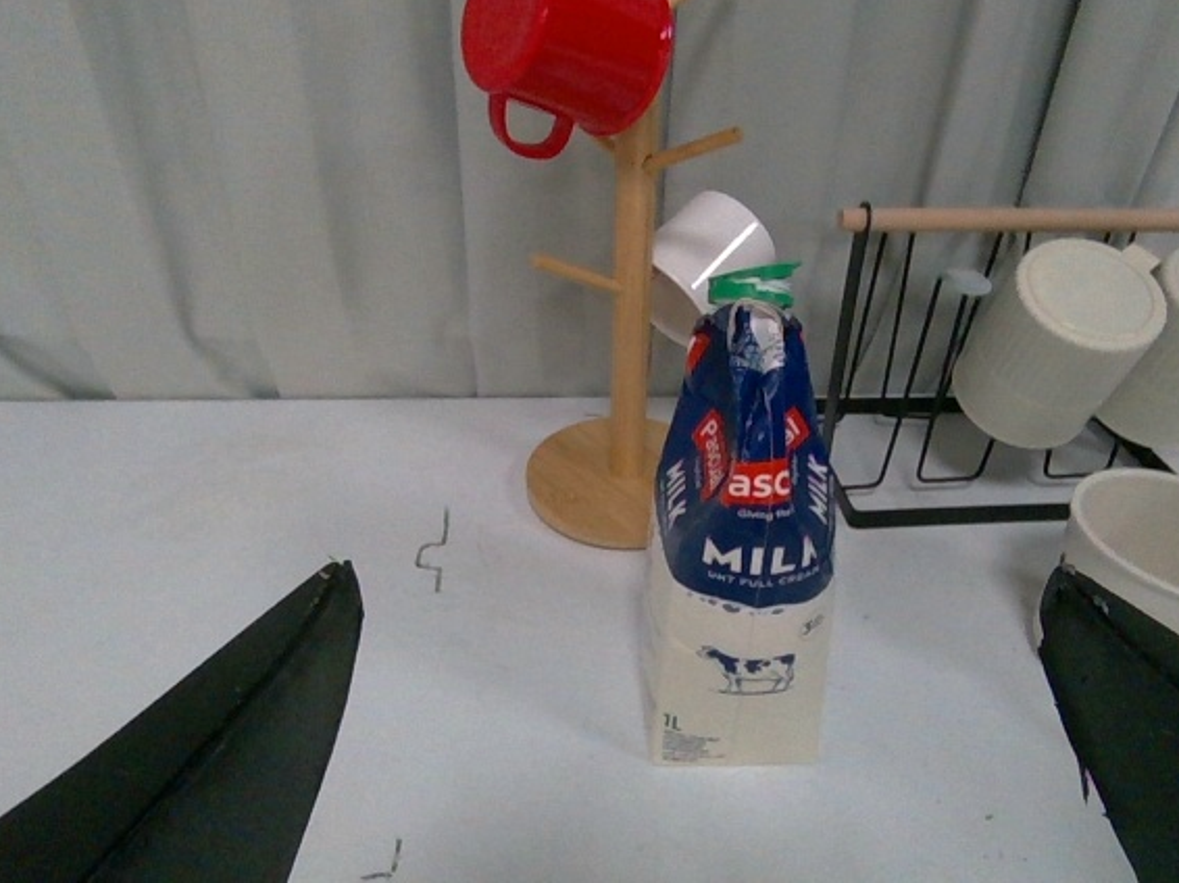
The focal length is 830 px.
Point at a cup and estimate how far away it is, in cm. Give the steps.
Position in the image: (565, 34)
Edge pixels: (464, 23), (657, 90)
Apparent size = sqrt((657 - 464)**2 + (90 - 23)**2) = 204 px
True size ~ 9.0 cm
Distance = focal length * true size / apparent size = 830 * 9.0 / 204 = 36.6 cm
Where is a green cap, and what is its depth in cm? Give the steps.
Position in the image: (765, 284)
Edge pixels: (709, 285), (790, 285)
Apparent size = 790 - 709 = 81 px
True size ~ 2.9 cm
Distance = focal length * true size / apparent size = 830 * 2.9 / 81 = 29.7 cm
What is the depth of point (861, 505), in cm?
52.2
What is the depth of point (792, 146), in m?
0.507
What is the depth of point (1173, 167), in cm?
52.8
